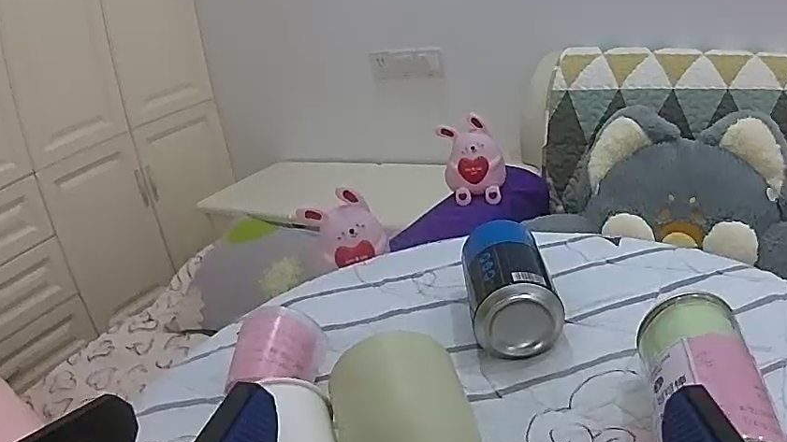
Input: If the green cup at <401, 412> were pushed directly away from the pink cup at <277, 341>, would it move to the right or left in the image?
Output: Right
Input: If this photo were turned upside down, which would then appear higher in it: the green cup at <401, 412> or the pink cup at <277, 341>?
Output: The green cup
Input: From the camera's view, to catch the green cup at <401, 412> before it topples sideways into the pink cup at <277, 341>, put the support on its right or left side?
Output: Left
